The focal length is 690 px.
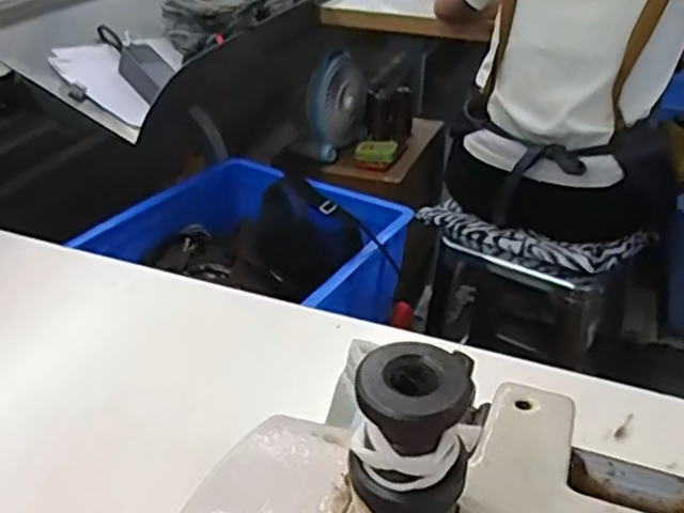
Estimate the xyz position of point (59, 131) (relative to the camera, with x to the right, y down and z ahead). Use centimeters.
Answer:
(-82.0, -36.1, 198.8)

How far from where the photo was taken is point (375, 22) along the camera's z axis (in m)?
1.466

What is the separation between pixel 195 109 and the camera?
1.259 meters

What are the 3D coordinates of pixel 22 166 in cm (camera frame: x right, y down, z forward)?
(-88.5, -25.0, 190.1)

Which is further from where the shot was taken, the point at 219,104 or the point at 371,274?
the point at 219,104

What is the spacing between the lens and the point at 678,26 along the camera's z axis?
104.9 centimetres

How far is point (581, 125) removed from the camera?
1.058 m

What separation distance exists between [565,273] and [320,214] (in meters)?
0.467

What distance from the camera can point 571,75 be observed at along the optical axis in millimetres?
1054

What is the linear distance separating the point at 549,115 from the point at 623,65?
4.98 inches

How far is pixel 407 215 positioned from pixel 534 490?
3.119 feet

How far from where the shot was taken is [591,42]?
3.404 feet

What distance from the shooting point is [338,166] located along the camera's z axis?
163.9 centimetres

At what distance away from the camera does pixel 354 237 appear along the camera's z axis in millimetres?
961

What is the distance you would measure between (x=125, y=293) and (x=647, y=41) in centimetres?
86.2

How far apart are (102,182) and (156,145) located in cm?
13.4

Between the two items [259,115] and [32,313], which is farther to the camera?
[259,115]

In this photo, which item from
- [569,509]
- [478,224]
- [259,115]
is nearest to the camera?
[569,509]

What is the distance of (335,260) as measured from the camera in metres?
0.957

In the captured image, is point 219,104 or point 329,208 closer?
point 329,208

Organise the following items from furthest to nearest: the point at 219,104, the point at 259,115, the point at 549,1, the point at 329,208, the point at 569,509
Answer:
the point at 259,115
the point at 219,104
the point at 549,1
the point at 329,208
the point at 569,509

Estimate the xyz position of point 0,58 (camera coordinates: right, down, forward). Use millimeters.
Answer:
(-557, -323, 1119)

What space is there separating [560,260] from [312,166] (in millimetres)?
685
